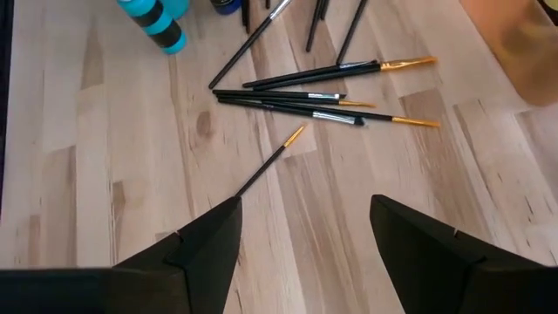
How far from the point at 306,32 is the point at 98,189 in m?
0.28

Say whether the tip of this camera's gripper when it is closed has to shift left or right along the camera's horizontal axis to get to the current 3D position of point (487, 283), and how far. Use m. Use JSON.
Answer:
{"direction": "right", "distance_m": 0.028}

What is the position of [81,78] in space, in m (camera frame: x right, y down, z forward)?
(-0.251, -0.097, 0.345)

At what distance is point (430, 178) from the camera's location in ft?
0.82

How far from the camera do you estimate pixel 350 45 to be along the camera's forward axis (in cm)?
29.6

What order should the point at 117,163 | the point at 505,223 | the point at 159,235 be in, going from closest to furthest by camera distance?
the point at 505,223 < the point at 159,235 < the point at 117,163

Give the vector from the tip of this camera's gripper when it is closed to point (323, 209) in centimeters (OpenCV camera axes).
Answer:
(2.4, 3.0, 15.1)

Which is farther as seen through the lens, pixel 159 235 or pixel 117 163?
pixel 117 163

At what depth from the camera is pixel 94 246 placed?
0.942 feet

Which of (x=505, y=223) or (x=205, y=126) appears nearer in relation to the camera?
(x=505, y=223)

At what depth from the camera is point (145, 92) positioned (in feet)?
1.06

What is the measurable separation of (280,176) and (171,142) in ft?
0.41

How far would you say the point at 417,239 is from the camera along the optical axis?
0.08m

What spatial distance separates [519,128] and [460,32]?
109 millimetres

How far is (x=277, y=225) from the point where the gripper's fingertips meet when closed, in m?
0.16

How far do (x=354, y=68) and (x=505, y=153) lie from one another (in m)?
0.15

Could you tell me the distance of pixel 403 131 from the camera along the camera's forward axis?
0.27m

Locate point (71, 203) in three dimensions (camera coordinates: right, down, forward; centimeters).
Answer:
(-23.3, 5.1, 30.4)

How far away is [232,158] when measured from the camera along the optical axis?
0.29m

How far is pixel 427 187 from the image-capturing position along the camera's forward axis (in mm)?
250

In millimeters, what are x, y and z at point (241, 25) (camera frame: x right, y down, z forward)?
(-51, -151, 325)

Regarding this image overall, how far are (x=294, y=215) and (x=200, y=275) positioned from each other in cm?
20.1

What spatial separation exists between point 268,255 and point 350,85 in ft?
0.60

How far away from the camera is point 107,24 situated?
1.177 ft

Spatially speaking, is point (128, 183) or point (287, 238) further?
point (128, 183)

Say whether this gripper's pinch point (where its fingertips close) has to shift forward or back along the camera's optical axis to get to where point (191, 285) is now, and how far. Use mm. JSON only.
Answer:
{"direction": "back", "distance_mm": 48}

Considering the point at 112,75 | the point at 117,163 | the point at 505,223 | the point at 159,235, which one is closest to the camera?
the point at 505,223
